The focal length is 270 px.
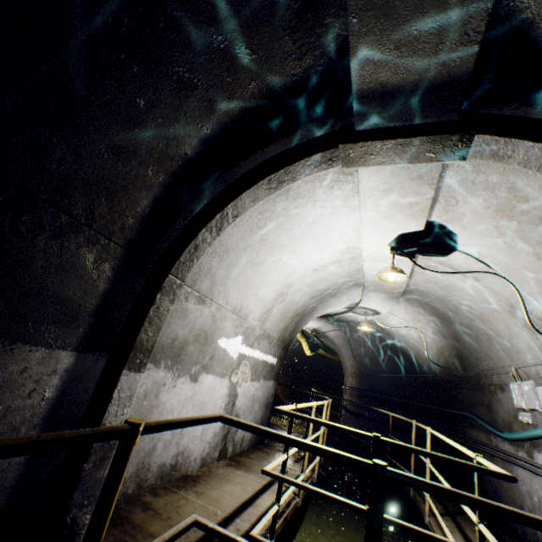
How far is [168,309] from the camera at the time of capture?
2.71 metres

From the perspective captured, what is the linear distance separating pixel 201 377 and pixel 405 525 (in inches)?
106

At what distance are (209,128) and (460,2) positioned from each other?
1817mm

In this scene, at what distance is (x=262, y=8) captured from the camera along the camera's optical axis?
70.2 inches

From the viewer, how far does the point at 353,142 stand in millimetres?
2475

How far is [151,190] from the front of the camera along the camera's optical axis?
235cm

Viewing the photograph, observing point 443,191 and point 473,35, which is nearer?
point 473,35

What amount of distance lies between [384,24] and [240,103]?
3.69 feet

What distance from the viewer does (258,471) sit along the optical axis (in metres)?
4.43

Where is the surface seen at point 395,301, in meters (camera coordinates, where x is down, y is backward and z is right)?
(0.75, -6.59, 3.04)

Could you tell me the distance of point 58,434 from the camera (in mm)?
776

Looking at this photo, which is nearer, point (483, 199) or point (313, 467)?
point (483, 199)

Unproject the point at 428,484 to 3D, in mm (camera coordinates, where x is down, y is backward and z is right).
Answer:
(950, -1204, 702)

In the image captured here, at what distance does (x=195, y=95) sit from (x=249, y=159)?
2.54 ft

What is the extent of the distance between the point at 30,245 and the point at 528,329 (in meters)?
5.68

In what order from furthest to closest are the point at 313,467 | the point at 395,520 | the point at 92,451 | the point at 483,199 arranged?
the point at 313,467 → the point at 483,199 → the point at 92,451 → the point at 395,520

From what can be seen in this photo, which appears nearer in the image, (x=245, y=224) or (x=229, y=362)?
(x=245, y=224)

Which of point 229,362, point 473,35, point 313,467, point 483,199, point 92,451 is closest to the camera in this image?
point 473,35

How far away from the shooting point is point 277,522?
9.96 ft

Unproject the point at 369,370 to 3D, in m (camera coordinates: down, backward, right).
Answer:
(3.68, -10.02, 3.65)

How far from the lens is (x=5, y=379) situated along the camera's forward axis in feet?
5.81

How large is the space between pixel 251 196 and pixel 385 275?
8.68 feet

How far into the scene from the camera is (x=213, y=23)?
1.78m
